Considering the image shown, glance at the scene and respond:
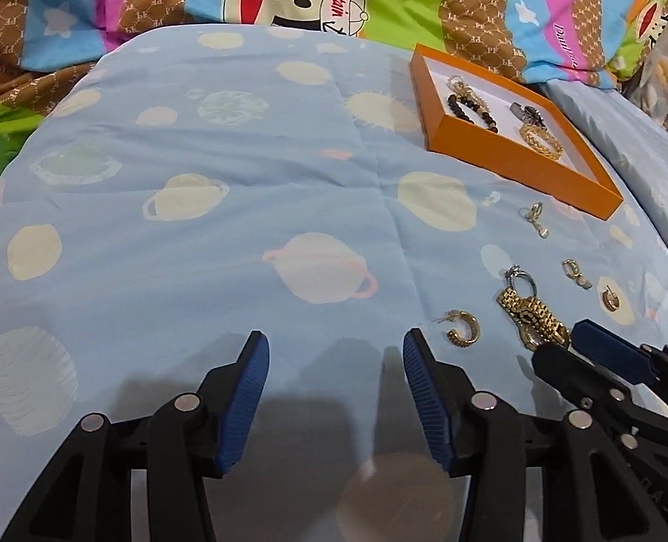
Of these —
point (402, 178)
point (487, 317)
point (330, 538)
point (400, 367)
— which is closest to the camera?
point (330, 538)

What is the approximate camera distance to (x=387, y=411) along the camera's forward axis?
12.4 cm

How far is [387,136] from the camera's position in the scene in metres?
0.230

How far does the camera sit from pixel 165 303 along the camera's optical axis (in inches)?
5.02

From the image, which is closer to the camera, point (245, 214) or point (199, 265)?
point (199, 265)

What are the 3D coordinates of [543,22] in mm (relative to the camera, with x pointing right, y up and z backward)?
(433, 497, -449)

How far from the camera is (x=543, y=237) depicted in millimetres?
208

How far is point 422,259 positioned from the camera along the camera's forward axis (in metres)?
0.171

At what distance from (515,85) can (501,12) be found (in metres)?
0.248

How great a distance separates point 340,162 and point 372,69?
179 millimetres

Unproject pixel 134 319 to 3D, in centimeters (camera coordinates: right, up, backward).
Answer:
(-8.1, -2.1, -12.0)

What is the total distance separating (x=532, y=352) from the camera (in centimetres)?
15.3

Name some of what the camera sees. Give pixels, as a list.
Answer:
- gold hoop earring (461,329)

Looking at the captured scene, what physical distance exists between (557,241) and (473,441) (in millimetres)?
203

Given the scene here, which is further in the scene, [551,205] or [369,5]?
[369,5]

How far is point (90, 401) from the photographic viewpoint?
0.318 ft

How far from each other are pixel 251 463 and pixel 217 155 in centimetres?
16.1

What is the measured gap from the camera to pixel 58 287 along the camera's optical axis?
0.116 m
